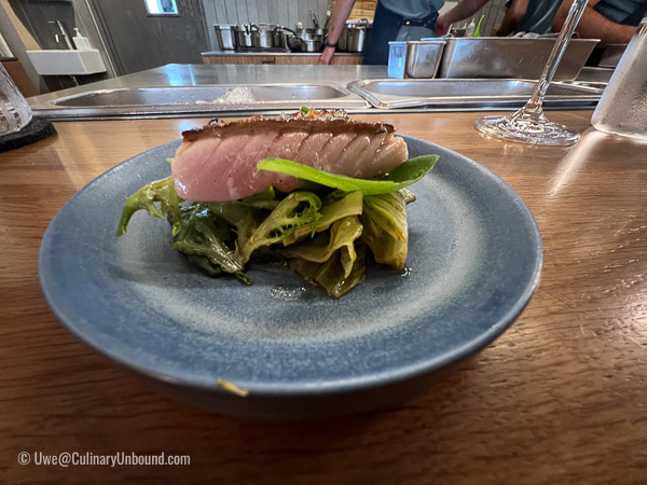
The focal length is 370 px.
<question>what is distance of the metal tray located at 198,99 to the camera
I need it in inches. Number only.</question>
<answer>17.9</answer>
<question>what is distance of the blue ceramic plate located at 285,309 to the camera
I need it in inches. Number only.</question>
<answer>6.3</answer>
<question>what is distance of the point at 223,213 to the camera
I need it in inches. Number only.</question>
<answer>7.5</answer>
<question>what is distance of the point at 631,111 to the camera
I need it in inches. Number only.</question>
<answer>12.2</answer>
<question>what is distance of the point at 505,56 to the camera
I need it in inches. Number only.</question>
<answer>19.3</answer>
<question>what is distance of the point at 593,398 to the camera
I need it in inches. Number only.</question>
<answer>6.0</answer>
